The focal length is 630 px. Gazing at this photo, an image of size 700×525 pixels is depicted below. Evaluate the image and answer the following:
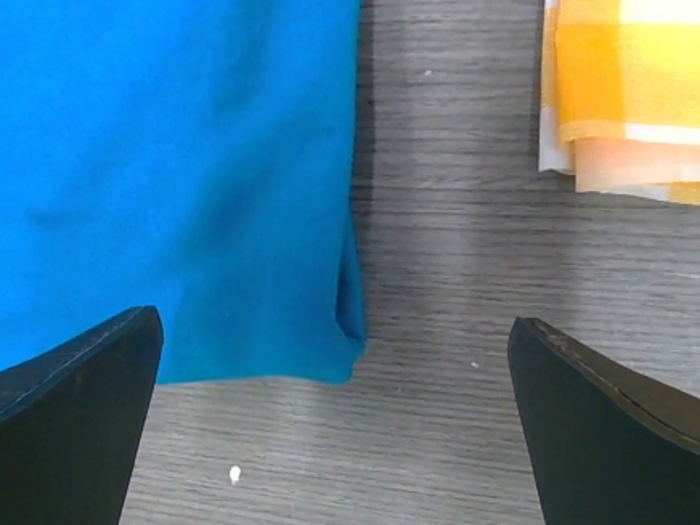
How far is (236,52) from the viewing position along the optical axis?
17.1 cm

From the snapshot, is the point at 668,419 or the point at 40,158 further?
the point at 40,158

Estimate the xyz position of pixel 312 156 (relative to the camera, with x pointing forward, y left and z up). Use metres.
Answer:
(0.172, 0.010, 0.029)

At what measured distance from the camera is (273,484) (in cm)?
19.1

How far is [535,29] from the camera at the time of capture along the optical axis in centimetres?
16.6

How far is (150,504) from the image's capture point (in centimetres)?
20.2

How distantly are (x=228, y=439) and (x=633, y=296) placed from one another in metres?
0.124

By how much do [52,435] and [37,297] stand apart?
0.108 meters

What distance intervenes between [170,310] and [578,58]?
128mm

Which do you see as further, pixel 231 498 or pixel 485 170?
pixel 231 498

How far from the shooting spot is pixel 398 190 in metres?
0.177

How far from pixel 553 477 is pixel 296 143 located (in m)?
0.105

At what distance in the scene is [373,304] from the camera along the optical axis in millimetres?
180

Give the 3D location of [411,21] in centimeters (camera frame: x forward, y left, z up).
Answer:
(17.3, -1.7, 6.7)

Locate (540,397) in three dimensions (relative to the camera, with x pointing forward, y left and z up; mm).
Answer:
(129, -39, -28)

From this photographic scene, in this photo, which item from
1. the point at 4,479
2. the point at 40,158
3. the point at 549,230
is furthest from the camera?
the point at 40,158

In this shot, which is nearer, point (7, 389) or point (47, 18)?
point (7, 389)

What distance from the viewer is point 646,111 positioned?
15.0 cm

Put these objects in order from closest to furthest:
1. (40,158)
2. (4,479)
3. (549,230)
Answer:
1. (4,479)
2. (549,230)
3. (40,158)

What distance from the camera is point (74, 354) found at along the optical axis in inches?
4.41

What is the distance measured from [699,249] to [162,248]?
0.474 ft

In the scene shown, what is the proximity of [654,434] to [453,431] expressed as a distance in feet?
0.324

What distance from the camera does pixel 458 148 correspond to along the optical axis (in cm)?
17.2
